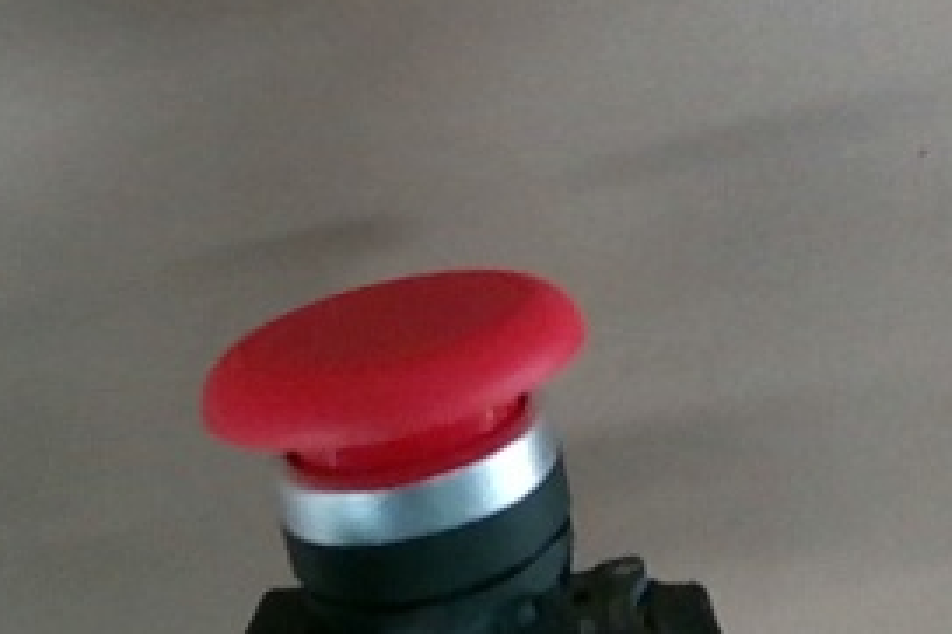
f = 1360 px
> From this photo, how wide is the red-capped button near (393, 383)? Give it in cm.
4 cm.
